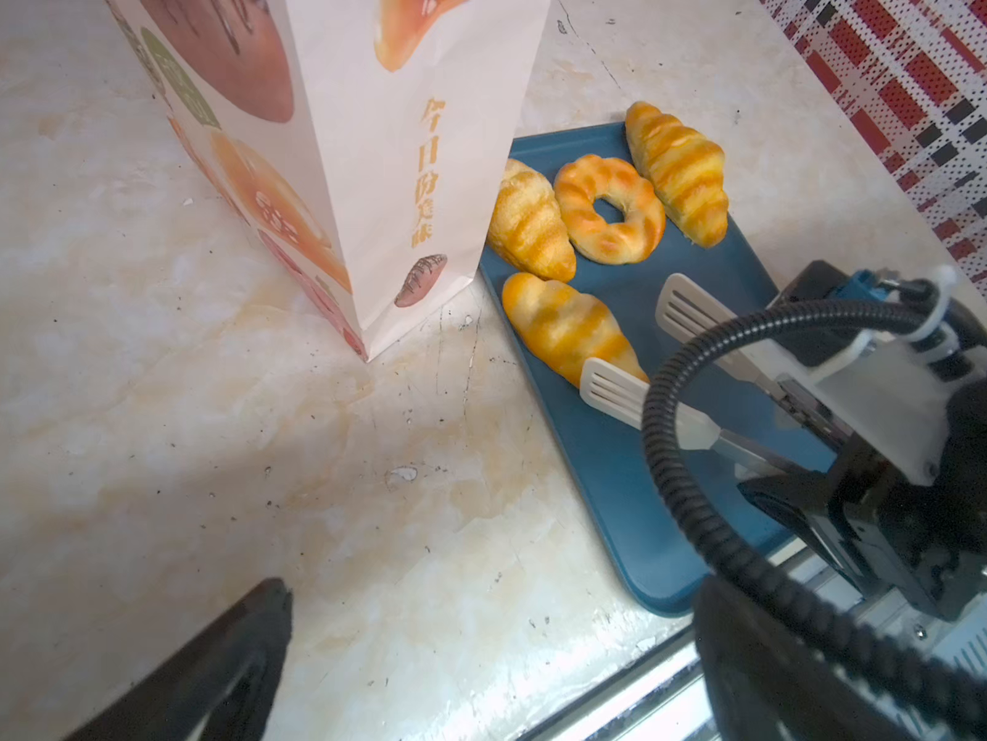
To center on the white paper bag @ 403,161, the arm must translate left.
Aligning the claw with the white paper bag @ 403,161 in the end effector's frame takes 0.034 meters left and 0.081 meters up.
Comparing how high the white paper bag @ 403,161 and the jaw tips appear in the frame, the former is higher.
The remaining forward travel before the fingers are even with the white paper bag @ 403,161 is 0.126 meters.
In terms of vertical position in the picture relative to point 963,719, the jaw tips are further up.
